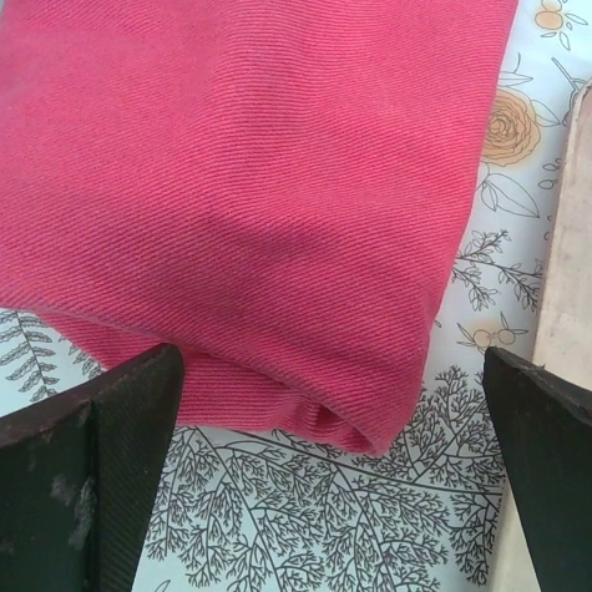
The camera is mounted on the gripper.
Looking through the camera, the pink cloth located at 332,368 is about 14 cm away.
